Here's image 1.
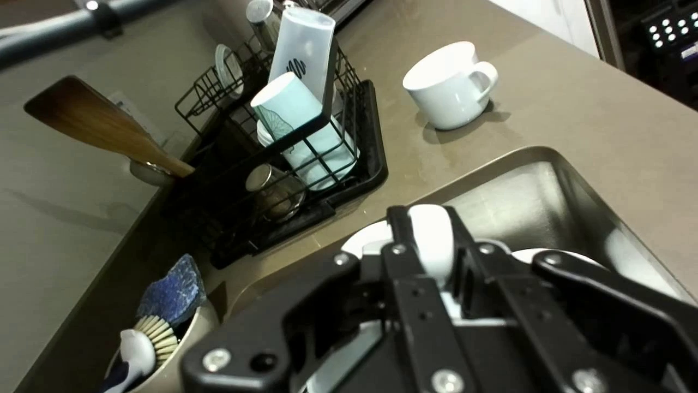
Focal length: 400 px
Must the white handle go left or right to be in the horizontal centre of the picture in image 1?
left

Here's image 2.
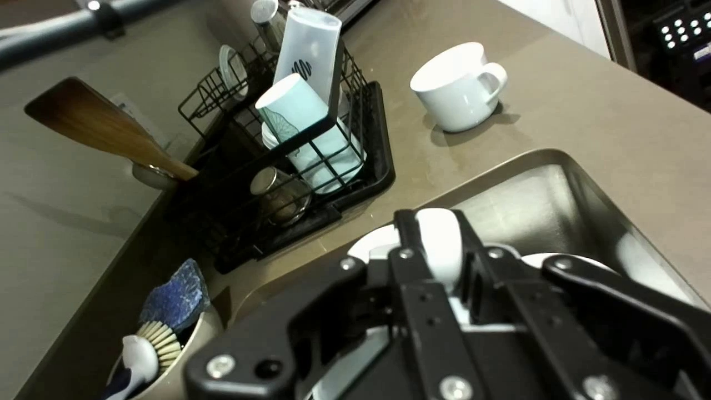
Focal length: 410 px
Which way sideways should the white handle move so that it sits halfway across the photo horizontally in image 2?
left

